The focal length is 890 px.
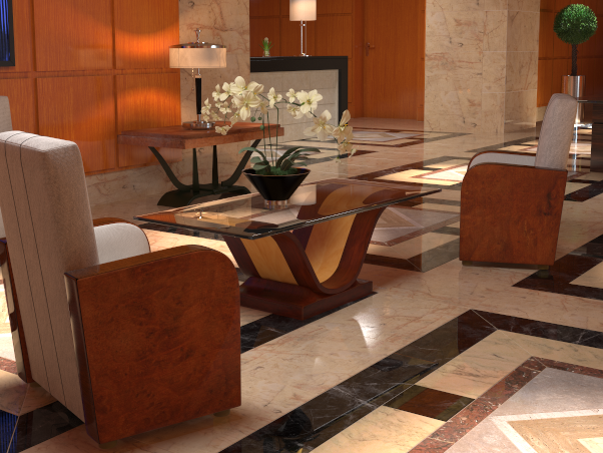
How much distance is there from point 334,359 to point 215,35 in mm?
5131

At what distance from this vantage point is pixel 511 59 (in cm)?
1310

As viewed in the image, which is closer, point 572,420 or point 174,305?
point 174,305

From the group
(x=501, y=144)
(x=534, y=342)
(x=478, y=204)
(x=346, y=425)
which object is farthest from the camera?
(x=501, y=144)

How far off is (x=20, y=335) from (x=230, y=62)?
217 inches

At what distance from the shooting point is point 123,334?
2.71 metres

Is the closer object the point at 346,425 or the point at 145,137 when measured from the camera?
the point at 346,425

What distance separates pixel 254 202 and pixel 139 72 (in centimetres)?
340

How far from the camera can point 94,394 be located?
2682 mm

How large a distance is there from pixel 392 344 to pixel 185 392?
3.88 feet

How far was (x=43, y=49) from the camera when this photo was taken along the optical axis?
6.45m

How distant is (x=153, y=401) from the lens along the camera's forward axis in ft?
9.22

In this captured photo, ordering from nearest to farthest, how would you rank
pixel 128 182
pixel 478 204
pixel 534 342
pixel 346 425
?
pixel 346 425
pixel 534 342
pixel 478 204
pixel 128 182

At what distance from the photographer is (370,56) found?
16.1m

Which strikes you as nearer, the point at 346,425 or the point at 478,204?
the point at 346,425

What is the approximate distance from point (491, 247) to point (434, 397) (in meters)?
1.97

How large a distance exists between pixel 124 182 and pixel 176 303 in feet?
15.5

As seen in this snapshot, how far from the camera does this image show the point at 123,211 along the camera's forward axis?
6.83 meters

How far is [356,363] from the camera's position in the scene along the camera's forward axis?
356 centimetres

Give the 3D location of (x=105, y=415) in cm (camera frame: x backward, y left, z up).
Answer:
(-272, 60, -57)

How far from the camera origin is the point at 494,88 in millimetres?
13097

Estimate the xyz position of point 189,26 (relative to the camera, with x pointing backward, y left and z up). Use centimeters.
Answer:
(-780, 100, 178)

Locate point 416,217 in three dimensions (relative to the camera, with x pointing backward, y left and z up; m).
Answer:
(-6.58, -0.84, 0.07)
